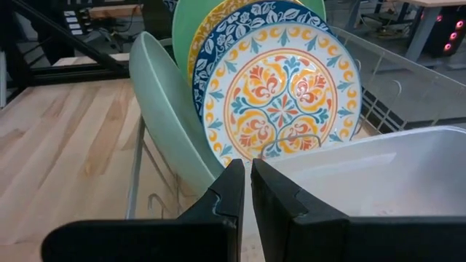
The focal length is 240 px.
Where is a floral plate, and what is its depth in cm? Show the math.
Position in the image: (284, 84)
Edge pixels: (203, 103), (358, 75)
Apparent size = sqrt((358 - 203)**2 + (103 - 75)**2) = 158 px
Actual size ~ 19.0 cm
Depth = focal length * actual size / apparent size = 240 * 19.0 / 158 = 28.9 cm
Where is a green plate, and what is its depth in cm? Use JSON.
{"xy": [185, 18], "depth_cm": 34.1}
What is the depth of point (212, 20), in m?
0.315
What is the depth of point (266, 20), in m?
0.293
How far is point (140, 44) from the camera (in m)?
0.180
